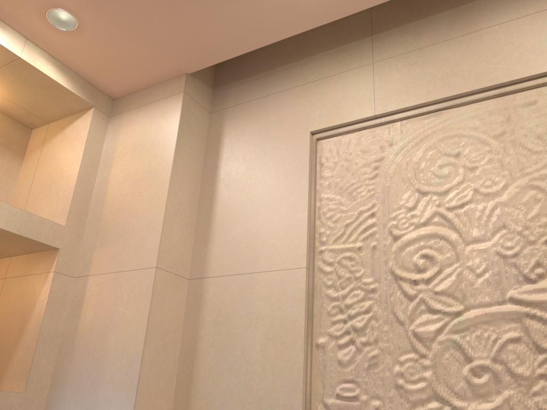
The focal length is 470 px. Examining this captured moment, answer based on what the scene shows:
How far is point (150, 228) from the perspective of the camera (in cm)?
149

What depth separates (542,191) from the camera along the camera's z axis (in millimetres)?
1117

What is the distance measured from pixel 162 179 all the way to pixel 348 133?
617mm

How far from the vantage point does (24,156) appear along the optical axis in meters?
1.92

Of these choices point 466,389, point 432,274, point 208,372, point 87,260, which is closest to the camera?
point 466,389

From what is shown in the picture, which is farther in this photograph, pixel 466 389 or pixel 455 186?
pixel 455 186

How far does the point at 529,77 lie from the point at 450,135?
235mm

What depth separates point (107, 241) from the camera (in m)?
1.58

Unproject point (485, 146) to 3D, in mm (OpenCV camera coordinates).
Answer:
(550, -152, 1228)

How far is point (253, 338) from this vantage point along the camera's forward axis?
133 centimetres

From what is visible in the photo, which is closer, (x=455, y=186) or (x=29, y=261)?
(x=455, y=186)

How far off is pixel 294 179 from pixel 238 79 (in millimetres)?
536

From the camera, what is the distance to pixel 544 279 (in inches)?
41.5

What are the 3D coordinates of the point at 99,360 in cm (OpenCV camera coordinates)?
(-51, 46, 139)

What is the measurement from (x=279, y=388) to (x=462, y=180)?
2.37ft

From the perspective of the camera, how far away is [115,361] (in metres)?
1.36

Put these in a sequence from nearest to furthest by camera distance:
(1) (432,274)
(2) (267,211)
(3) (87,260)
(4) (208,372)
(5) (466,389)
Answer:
(5) (466,389) → (1) (432,274) → (4) (208,372) → (2) (267,211) → (3) (87,260)

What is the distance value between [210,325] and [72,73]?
1.04 metres

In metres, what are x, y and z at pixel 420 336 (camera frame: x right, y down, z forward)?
(0.35, 0.32, 1.13)

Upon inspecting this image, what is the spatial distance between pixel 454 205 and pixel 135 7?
42.8 inches

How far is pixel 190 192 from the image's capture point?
5.29ft

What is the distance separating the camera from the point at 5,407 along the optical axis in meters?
1.34
